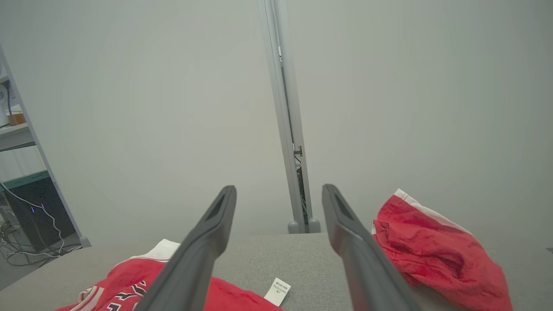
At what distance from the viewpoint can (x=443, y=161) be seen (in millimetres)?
604

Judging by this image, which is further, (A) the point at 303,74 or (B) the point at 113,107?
(B) the point at 113,107

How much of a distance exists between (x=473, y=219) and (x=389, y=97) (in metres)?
0.47

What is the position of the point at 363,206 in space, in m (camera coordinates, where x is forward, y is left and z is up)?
(0.686, -0.282, -0.165)

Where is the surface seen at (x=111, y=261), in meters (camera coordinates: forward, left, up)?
(0.452, 0.359, -0.233)

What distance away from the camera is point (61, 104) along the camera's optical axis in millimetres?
744

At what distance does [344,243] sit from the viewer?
7.8 centimetres

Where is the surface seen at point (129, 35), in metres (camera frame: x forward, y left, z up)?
(0.647, 0.456, 0.373)

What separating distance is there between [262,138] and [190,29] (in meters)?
0.39

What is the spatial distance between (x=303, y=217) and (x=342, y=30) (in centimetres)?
58.1

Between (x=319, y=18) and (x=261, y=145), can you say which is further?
(x=261, y=145)

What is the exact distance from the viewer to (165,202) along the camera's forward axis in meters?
0.79

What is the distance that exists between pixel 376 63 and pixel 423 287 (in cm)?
52.3

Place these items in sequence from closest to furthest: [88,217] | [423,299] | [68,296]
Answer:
[423,299], [68,296], [88,217]

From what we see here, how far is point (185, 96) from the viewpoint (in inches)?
26.62

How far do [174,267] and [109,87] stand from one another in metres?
0.87

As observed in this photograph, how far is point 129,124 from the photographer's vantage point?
72.6 cm

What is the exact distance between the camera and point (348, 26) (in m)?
0.56

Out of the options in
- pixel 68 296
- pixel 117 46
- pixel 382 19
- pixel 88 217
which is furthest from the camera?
pixel 88 217

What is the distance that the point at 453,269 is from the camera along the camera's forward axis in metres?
0.23

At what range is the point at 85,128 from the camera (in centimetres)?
75.4

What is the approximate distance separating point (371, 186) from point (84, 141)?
1025 millimetres
